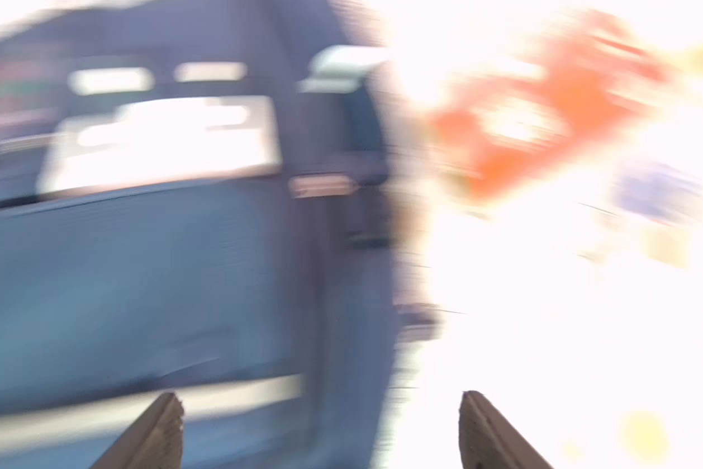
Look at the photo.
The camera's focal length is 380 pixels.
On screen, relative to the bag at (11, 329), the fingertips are lower.
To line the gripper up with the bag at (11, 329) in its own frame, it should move 0.15 metres left and 0.04 metres down.
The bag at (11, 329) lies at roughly 0.18 metres from the camera.
